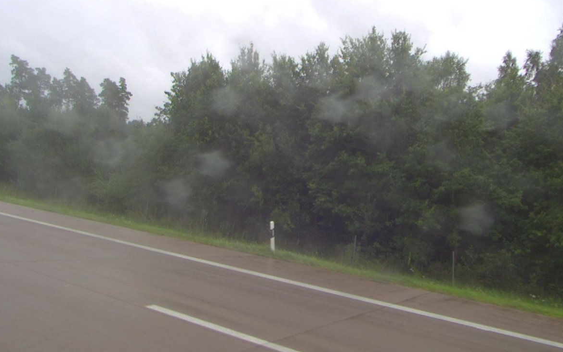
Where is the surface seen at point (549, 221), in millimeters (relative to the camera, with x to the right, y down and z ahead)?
(12508, 2065, 21897)

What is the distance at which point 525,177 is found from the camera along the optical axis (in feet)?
75.7

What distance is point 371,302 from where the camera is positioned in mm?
8244

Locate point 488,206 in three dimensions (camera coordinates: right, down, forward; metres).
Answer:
(11.35, 1.60, 25.77)

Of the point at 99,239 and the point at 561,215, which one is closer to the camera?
the point at 99,239

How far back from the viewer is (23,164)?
43.0m

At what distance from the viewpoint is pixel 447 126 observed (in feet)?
81.6

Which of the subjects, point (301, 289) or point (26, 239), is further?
point (26, 239)

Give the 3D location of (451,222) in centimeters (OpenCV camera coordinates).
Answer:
(894, 237, 2483)

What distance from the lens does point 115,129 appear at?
4658 cm

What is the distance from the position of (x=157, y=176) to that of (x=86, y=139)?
10178mm

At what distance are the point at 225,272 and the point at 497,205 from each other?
58.1 feet

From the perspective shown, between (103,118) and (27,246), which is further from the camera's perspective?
(103,118)

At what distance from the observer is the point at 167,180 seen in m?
33.4

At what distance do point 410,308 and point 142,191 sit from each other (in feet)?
104

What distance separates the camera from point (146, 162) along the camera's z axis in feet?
122

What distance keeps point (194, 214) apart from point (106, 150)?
41.9ft

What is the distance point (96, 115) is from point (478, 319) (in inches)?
1722

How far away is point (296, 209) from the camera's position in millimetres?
28605

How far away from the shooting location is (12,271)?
6.84 metres

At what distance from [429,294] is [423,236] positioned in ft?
54.4

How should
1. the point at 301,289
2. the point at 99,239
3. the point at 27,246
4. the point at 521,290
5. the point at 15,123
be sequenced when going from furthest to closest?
the point at 15,123 > the point at 521,290 > the point at 99,239 > the point at 27,246 > the point at 301,289

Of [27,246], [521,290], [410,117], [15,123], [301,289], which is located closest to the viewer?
[301,289]
